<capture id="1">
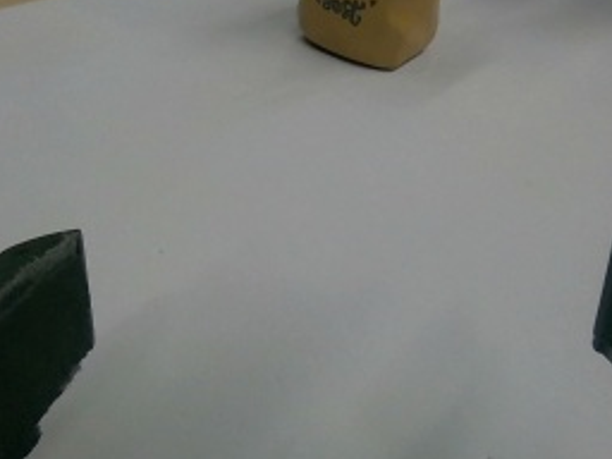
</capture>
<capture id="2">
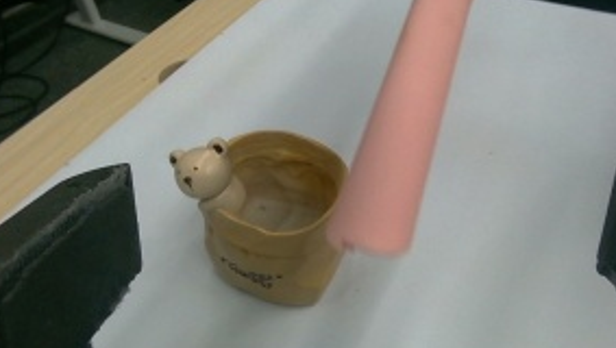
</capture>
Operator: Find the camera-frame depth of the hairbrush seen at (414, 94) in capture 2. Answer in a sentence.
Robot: The hairbrush seen at (414, 94) in capture 2 sits 145 millimetres from the camera.
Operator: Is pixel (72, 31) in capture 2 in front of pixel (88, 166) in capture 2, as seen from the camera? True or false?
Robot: false
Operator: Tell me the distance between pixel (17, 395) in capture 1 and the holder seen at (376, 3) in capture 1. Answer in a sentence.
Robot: The Euclidean distance from pixel (17, 395) in capture 1 to the holder seen at (376, 3) in capture 1 measures 266 millimetres.
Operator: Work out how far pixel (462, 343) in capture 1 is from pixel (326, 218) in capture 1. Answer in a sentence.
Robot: The straight-line distance between pixel (462, 343) in capture 1 and pixel (326, 218) in capture 1 is 71 millimetres.
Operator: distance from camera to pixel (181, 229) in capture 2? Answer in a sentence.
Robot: The estimated depth of pixel (181, 229) in capture 2 from the camera is 326 millimetres.
